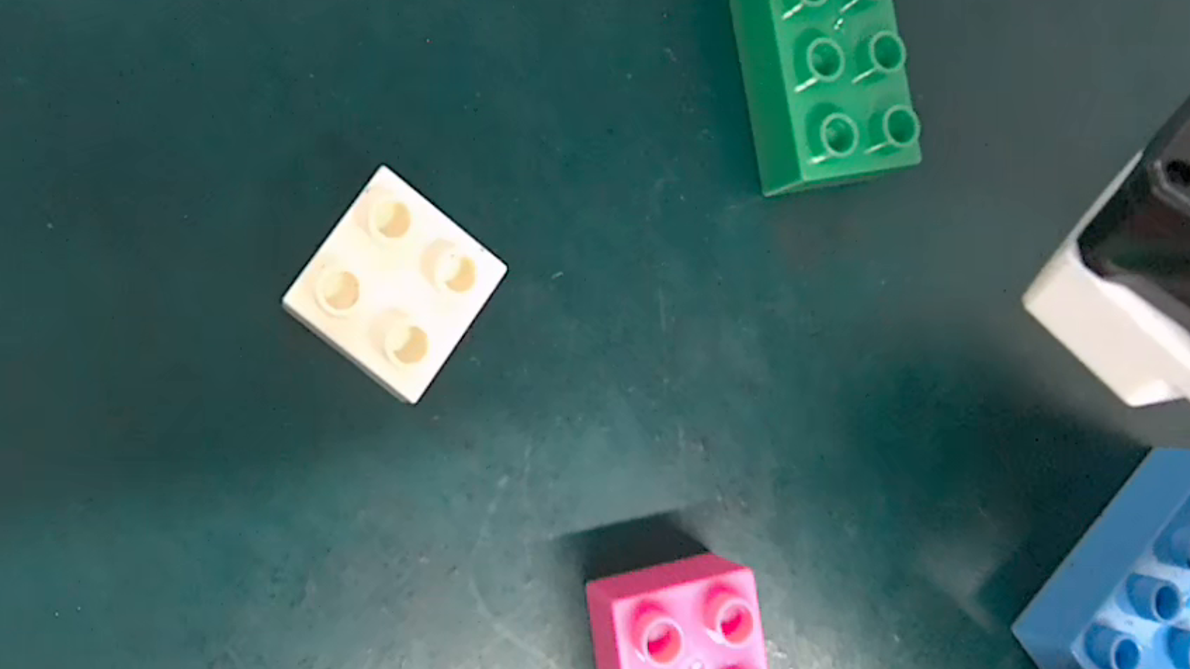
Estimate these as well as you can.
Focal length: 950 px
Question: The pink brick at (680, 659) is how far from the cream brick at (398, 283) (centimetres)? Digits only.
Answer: 9.0

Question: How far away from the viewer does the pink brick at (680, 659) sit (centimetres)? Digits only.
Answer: 18.9

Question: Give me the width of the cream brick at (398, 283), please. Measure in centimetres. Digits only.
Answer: 3.1

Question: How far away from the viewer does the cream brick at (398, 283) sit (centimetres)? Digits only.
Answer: 18.4

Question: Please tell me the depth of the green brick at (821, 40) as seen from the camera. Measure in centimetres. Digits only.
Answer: 20.7

